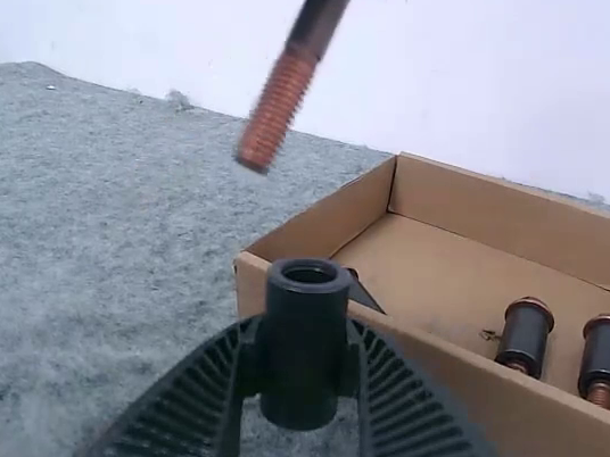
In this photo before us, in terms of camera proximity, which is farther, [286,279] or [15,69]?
[15,69]

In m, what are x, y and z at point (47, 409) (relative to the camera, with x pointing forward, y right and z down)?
(0.183, -0.088, 0.062)

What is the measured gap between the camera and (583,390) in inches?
7.83

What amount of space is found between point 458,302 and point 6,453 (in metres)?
0.193

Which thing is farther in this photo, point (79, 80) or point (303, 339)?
point (79, 80)

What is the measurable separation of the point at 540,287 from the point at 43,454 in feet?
0.773

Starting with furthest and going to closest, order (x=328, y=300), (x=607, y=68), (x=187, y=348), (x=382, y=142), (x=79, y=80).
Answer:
(x=79, y=80), (x=382, y=142), (x=607, y=68), (x=187, y=348), (x=328, y=300)

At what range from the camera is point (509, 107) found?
394 mm

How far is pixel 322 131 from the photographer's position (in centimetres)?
47.9

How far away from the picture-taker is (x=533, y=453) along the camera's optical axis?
0.533 feet

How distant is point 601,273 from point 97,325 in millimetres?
254

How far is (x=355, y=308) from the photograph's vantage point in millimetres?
177

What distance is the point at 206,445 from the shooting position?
0.084 meters

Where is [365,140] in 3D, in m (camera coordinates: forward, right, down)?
(0.462, 0.055, -0.080)

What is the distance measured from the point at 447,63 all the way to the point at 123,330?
0.314 m

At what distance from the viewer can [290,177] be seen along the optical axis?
1.281 ft

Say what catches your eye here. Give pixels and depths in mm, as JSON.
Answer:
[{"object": "sleeve", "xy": [303, 310], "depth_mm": 103}]

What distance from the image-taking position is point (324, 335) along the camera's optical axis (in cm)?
10.6
